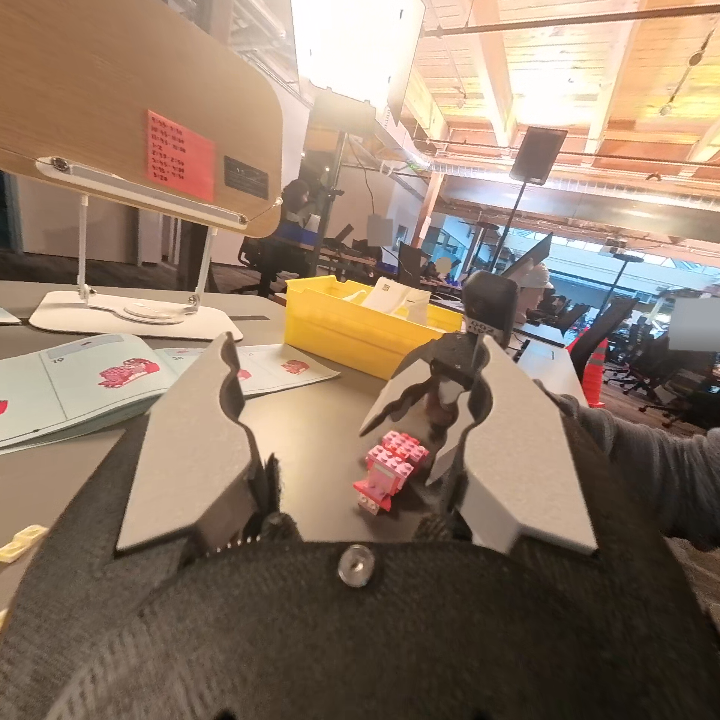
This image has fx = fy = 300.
Operator: Is point <248, 34> nearer the camera than point <648, 90>, or is it the reverse?
Robot: Point <248, 34>.
Operator: Report the depth value at point <693, 93>.
Robot: Approx. 10.9 ft.
Operator: Could you estimate how far point <63, 390> is from the camera?
Robot: Approx. 0.8 ft.
Operator: Estimate how far from the lens point <131, 53> is.
Robot: Approx. 1.1 ft.
Operator: Distance of point <363, 451> from camera < 0.44 ft?
Robot: No.
Operator: Estimate how far from the lens point <629, 151> is.
Robot: Approx. 14.1 ft.
